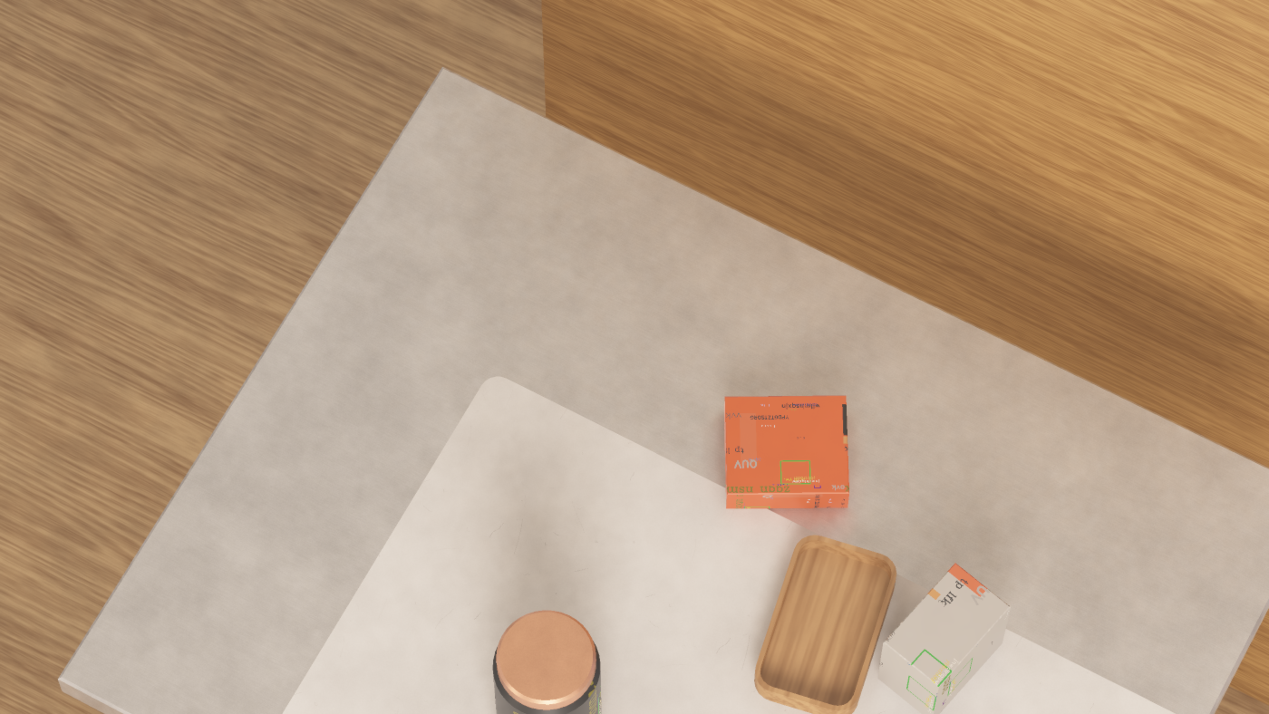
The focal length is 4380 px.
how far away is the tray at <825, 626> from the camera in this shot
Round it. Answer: ~3.0 m
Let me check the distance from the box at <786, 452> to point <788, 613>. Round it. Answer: ~0.1 m
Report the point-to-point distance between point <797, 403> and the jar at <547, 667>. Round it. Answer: ~0.3 m
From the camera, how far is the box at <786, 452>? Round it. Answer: ~3.1 m
